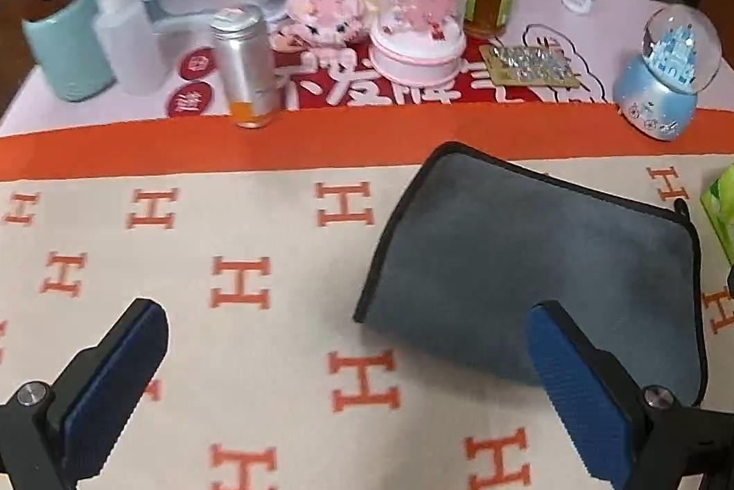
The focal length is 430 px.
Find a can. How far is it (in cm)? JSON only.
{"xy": [241, 52], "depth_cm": 35.0}
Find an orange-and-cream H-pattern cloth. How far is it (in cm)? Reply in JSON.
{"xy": [295, 463], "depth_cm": 24.0}
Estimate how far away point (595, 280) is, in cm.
29.7
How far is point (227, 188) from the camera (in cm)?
37.4
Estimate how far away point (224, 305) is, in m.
0.31
